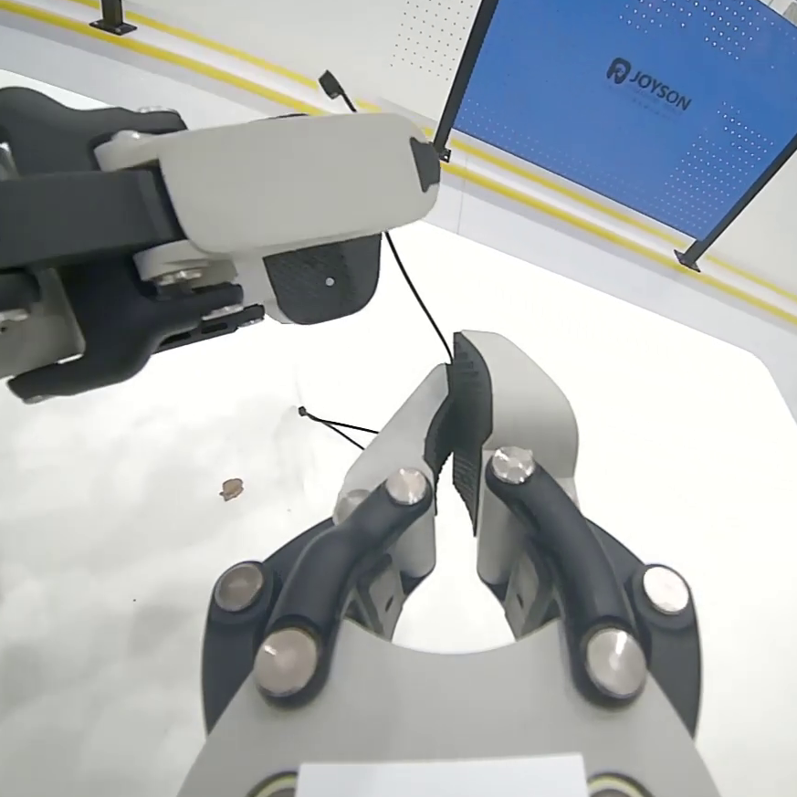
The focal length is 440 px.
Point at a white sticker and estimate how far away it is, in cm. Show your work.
Location: (514, 789)
Edge pixels: (297, 789), (587, 789)
Apparent size = 587 - 297 = 290 px
True size ≈ 3.4 cm
Distance = focal length * true size / apparent size = 440 * 3.4 / 290 = 5.2 cm
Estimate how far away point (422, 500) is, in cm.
8.7
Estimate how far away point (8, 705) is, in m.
0.167
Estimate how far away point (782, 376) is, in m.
1.970
